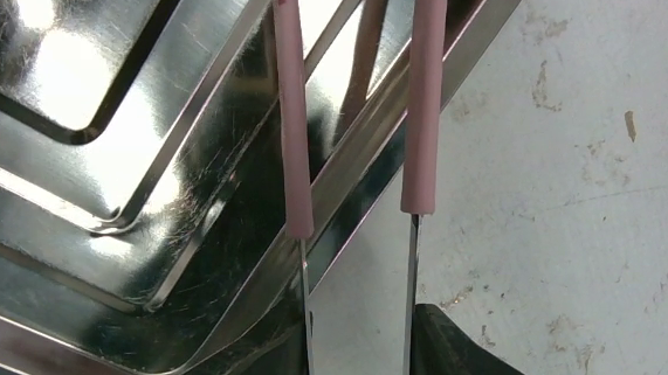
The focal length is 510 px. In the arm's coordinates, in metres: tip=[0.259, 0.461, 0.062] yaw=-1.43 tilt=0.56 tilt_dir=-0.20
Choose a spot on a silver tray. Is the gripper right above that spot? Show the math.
Silver tray: pixel (83, 249)
Where the gripper would land: (338, 263)
Gap right in the image ~ -0.086 m
Gap up in the image ~ 0.008 m
Image right, in the arm's axes = (cos(yaw), sin(yaw)) = (cos(-1.43), sin(-1.43)) = (0.140, -0.990)
Image up, in the arm's axes = (-sin(yaw), cos(yaw)) = (0.990, 0.140)
Move = gap right * image right + gap up * image up = -0.086 * (0.140, -0.990) + 0.008 * (0.990, 0.140) = (-0.004, 0.086) m
New position = tip + move = (0.259, 0.461) + (-0.004, 0.086) = (0.255, 0.547) m
Distance to move = sqrt((-0.004)**2 + 0.086**2) = 0.086 m
Lined up (within 0.02 m)? 0.086 >= 0.02, so no
